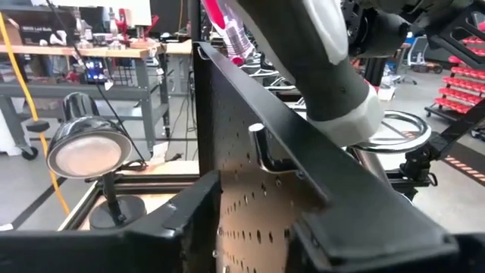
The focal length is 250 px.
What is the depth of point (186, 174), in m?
0.82
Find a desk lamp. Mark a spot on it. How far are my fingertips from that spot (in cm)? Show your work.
Where the fingertips would meet: at (267, 181), depth ≈ 11.0 cm
Desk lamp: at (89, 147), depth ≈ 41.8 cm
Forward = object depth - fingertip depth = 41.8 - 11.0 = 30.8 cm
Right of the fingertips ≈ -27.7 cm
Down from the fingertips ≈ -0.4 cm
Total distance = √(forward² + right² + down²) = √(30.8² + (-27.7)² + (-0.4)²) = 41.4 cm
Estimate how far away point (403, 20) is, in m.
0.28
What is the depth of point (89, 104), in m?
0.47
